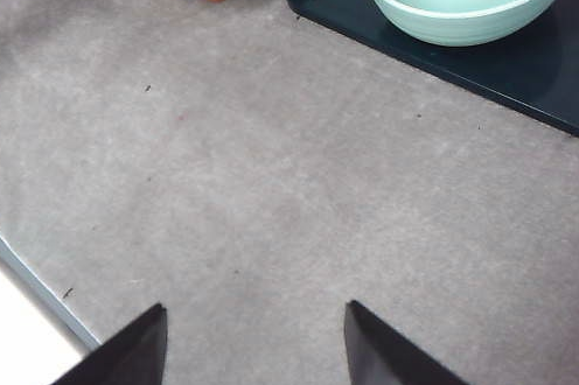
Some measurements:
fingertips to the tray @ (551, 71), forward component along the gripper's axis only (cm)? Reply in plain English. I'd say 19.8 centimetres.
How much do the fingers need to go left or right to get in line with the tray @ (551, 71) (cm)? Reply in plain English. It comes to 16.7 centimetres right.
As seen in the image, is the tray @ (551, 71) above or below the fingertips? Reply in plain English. The tray @ (551, 71) appears above the fingertips in the image.
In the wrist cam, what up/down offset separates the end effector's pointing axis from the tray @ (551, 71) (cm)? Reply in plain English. Moving 2.8 centimetres up aligns it.
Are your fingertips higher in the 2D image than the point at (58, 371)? Yes.
